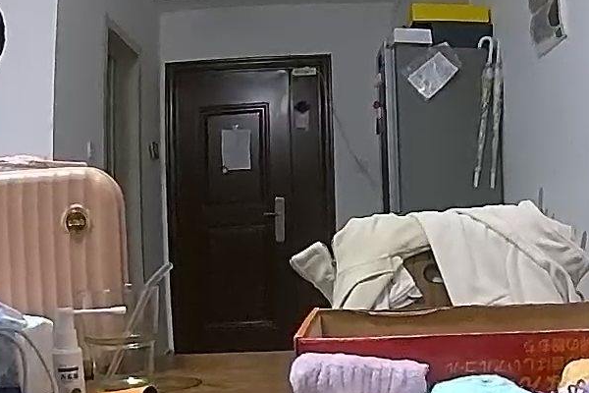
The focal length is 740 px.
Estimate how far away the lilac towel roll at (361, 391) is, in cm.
54.1
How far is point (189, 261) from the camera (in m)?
5.057
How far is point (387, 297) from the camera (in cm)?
147.0
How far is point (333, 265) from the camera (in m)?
1.526
